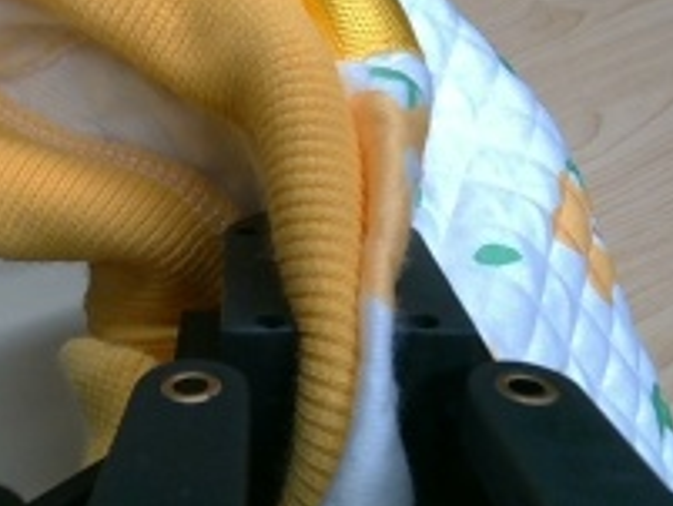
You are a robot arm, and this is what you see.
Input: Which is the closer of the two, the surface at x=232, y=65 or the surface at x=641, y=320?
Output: the surface at x=232, y=65
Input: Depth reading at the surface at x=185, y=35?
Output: 92 mm
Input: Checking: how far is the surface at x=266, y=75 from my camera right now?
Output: 88 mm
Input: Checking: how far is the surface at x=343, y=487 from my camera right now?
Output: 79 mm
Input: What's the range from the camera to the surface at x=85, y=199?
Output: 98 mm
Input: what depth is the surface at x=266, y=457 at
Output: 82 mm
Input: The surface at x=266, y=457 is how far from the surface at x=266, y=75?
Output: 45 mm
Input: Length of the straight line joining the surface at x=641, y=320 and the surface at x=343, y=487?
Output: 260 mm
